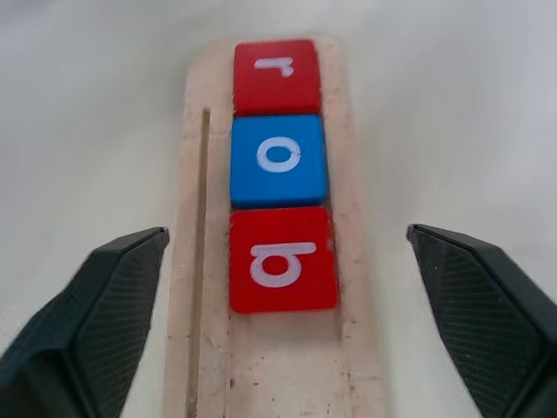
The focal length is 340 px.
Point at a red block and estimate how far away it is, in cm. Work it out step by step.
Pixel: (275, 73)
Endpoints: (234, 79), (318, 76)
Size in the image = sqrt((318 - 234)**2 + (79 - 76)**2) = 84 px
Real size ~ 3.1 cm
Distance from the camera = focal length * real size / size in the image = 340 * 3.1 / 84 = 12.5 cm
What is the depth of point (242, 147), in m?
0.114
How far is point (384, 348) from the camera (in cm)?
10.0
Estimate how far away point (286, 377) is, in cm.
9.9
